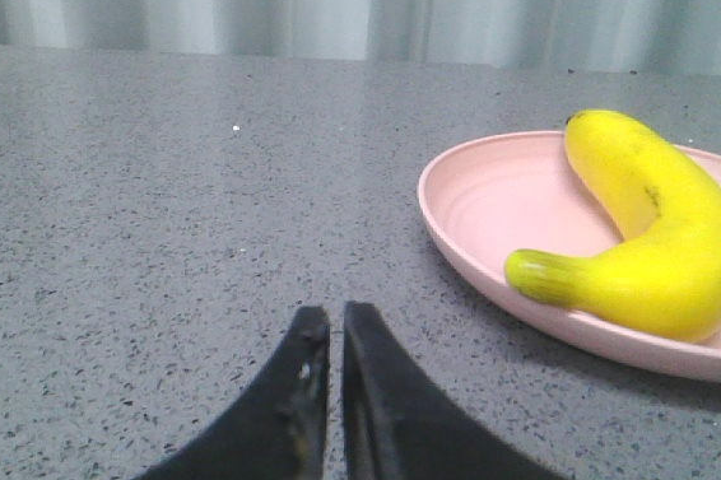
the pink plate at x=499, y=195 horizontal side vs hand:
right
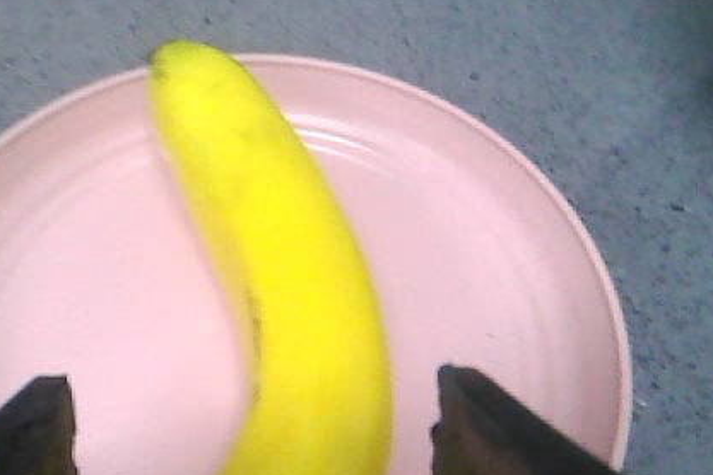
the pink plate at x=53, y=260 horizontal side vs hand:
left
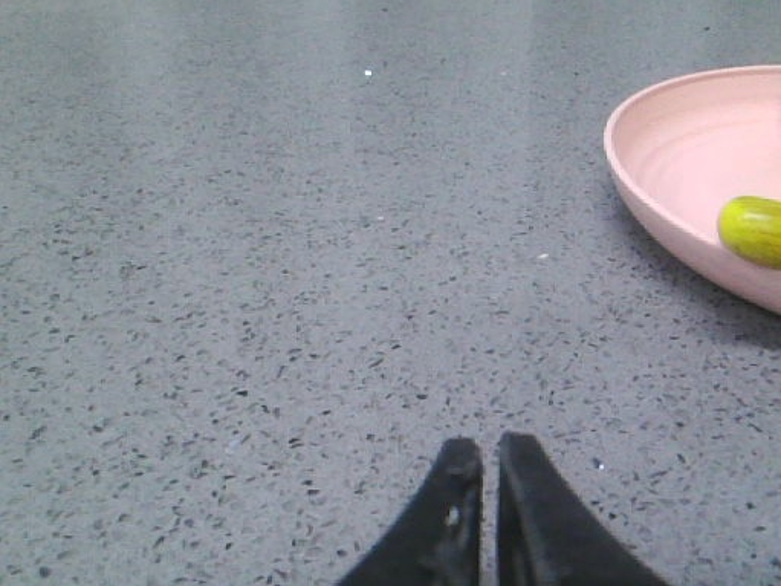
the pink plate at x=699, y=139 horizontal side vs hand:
right
